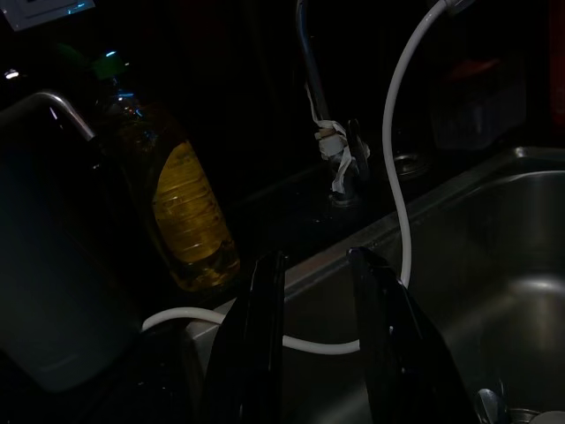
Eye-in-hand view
line length the spot at (65, 369) to the spot at (25, 109) (cm) = 23.1
range to the spot at (25, 109) (cm) = 23.9
the spot at (365, 303)/the spot at (529, 382) farther from lens = spot at (529, 382)
larger camera distance the spot at (65, 369) or the spot at (340, 288) = spot at (340, 288)
the spot at (112, 307) z distance from camera (cm) = 34.9
